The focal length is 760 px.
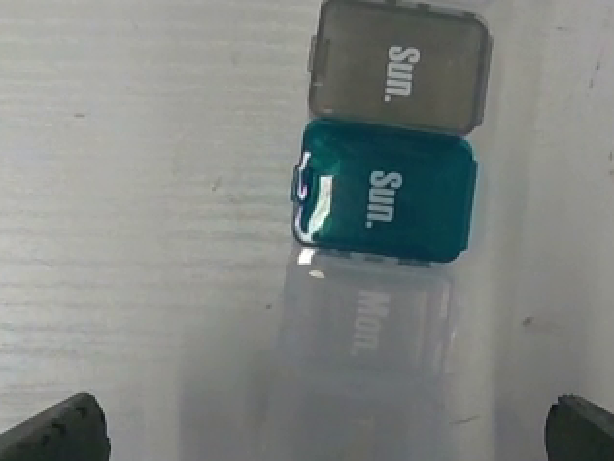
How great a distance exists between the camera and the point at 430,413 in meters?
0.187

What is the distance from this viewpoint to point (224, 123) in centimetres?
19.4

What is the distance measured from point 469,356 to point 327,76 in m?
0.077

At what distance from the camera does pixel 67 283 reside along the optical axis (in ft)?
0.619

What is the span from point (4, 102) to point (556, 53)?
5.48 inches

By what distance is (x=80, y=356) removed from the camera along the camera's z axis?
186mm

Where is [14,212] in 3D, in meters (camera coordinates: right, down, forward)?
(-0.072, -0.004, 0.190)

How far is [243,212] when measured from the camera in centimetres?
19.2

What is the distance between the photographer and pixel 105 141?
0.193 metres

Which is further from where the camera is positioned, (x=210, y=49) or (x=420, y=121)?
(x=210, y=49)

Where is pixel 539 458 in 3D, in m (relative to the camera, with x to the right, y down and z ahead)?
(0.060, 0.058, 0.186)

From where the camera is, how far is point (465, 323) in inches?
7.47

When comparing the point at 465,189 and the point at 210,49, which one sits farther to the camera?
the point at 210,49

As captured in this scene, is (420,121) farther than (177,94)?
No

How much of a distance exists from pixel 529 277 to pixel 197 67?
0.325 ft

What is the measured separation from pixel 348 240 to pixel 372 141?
2.3 centimetres

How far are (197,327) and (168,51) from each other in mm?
69

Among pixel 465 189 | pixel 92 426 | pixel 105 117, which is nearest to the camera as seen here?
pixel 92 426

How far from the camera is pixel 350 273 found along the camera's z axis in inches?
6.78

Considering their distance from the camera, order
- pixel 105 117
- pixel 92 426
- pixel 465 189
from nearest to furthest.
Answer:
pixel 92 426, pixel 465 189, pixel 105 117

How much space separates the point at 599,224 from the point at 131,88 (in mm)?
123

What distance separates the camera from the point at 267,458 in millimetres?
185

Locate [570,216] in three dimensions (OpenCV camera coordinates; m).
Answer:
(0.068, -0.003, 0.193)
